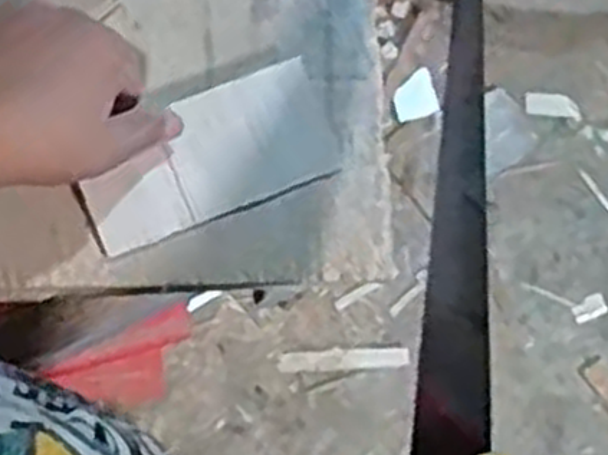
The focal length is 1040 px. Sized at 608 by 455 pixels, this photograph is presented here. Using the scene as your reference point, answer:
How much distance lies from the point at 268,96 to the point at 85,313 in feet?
0.685

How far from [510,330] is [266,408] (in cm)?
30.2

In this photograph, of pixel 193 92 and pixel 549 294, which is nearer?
pixel 193 92

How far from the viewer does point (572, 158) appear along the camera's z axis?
51.32 inches

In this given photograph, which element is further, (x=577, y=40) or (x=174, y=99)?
(x=577, y=40)

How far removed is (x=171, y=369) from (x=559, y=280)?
0.480m

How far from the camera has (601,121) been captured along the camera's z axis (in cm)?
131.1

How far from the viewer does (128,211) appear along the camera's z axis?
543 millimetres

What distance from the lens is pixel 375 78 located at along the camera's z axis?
0.577 meters

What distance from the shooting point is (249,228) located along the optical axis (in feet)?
1.810

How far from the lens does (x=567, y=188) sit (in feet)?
4.264

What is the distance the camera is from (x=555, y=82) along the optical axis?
4.273 feet

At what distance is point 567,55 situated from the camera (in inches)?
51.45

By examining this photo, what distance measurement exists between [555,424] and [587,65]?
1.445ft

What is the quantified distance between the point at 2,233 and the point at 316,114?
179 millimetres

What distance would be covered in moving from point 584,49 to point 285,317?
0.500 meters

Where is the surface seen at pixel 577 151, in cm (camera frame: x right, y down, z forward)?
(33.6, -9.5, 130.4)

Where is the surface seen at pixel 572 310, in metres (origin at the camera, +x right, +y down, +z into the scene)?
(0.322, 0.099, 1.277)

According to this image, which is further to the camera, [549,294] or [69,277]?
[549,294]

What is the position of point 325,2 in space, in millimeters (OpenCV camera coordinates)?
(12, -126, 579)

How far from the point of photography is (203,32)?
56.6cm
